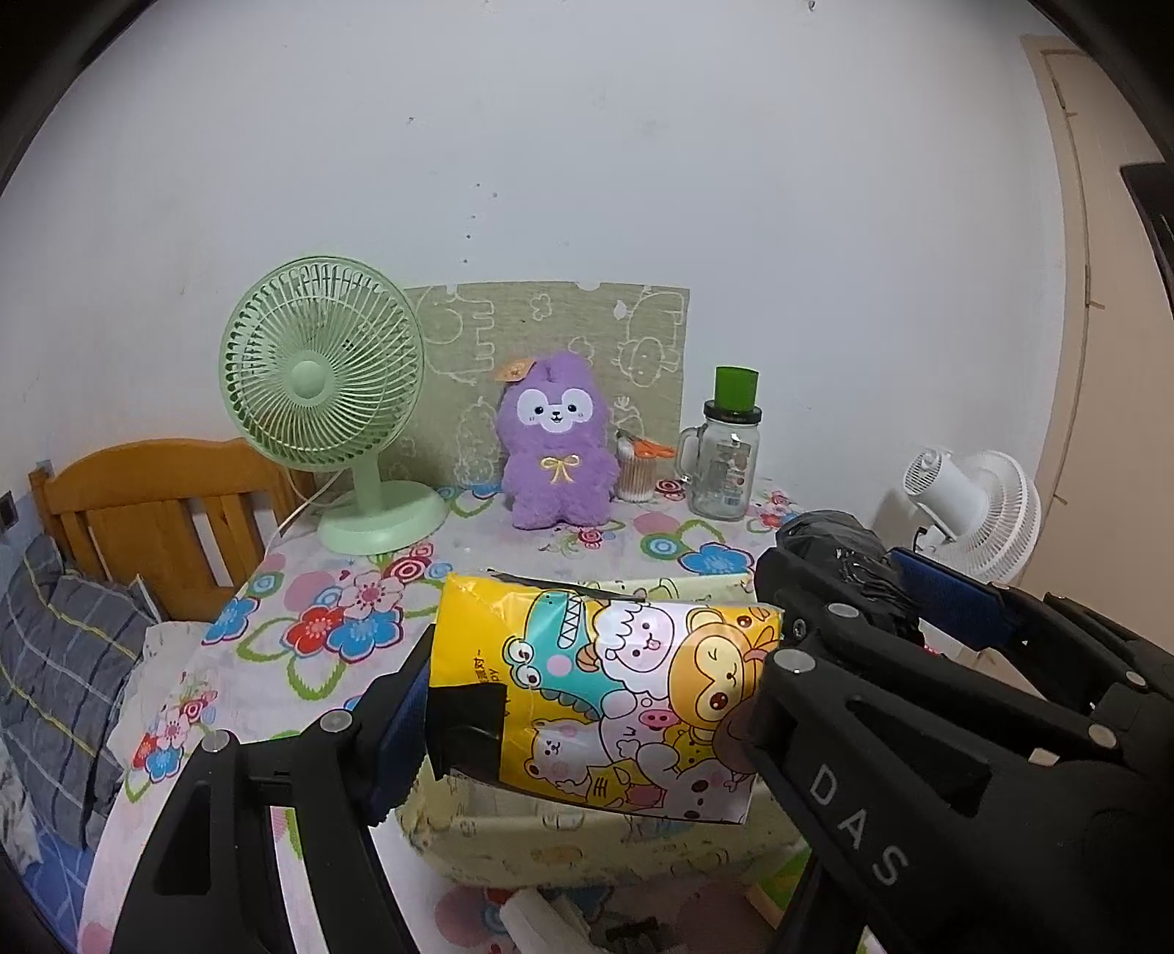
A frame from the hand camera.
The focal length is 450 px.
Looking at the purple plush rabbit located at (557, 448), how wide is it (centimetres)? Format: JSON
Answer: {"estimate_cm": 12.8}
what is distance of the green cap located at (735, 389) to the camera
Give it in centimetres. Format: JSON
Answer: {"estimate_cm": 49.1}
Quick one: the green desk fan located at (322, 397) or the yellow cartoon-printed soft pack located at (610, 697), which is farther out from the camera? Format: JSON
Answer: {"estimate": "green desk fan"}
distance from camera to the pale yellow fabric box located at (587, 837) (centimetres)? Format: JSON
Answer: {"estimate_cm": 13.3}
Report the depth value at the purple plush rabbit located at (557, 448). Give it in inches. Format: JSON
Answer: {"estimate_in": 20.1}
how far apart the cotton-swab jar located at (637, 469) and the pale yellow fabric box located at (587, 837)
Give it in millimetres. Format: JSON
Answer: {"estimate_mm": 479}
